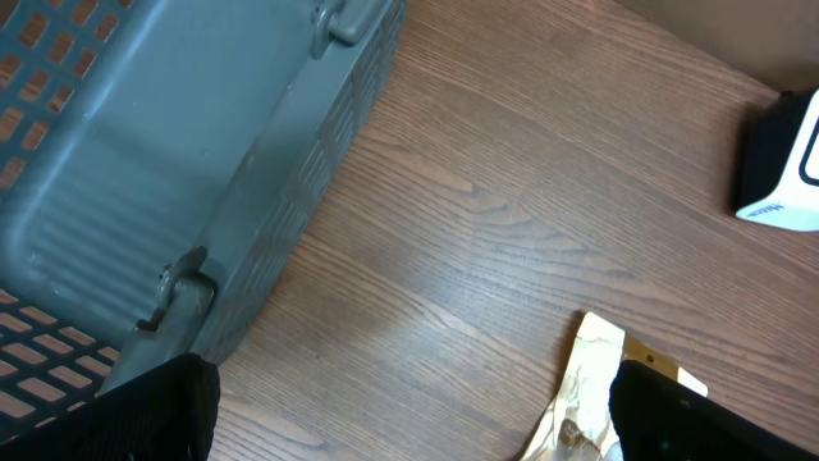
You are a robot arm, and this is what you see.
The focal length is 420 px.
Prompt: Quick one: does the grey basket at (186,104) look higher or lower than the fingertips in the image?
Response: higher

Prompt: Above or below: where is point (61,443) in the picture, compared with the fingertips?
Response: below

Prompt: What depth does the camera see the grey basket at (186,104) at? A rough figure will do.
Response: approximately 16 in

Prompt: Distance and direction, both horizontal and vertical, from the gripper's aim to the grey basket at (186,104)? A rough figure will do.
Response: 9 in to the left / 0 in up

